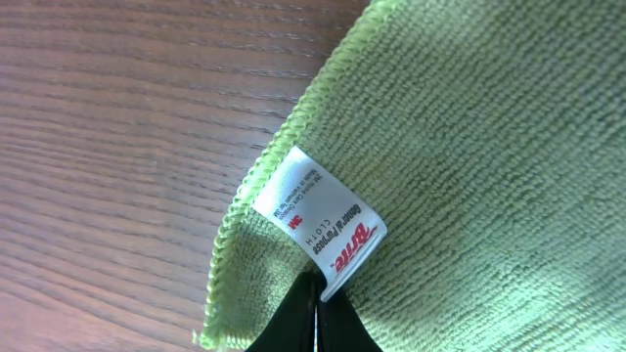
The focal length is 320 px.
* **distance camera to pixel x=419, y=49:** 7 centimeters
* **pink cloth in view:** No
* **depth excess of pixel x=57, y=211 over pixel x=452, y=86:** 5 centimeters
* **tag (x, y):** x=318, y=220
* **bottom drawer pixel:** No bottom drawer in view
